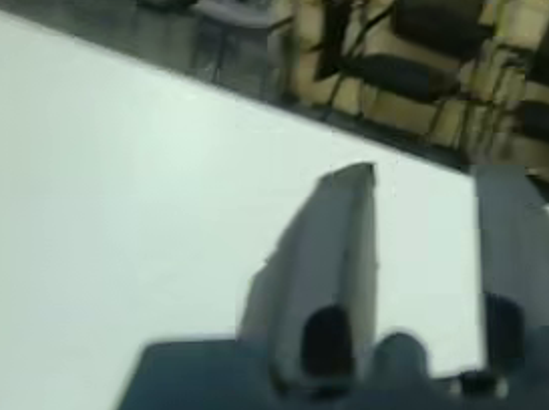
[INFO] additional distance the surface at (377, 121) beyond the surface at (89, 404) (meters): 2.41
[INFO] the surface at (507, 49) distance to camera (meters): 2.40
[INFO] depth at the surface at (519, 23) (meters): 2.53
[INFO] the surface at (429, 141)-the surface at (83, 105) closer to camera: surface at (83, 105)
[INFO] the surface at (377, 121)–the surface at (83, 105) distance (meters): 2.20
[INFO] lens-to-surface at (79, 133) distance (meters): 0.58
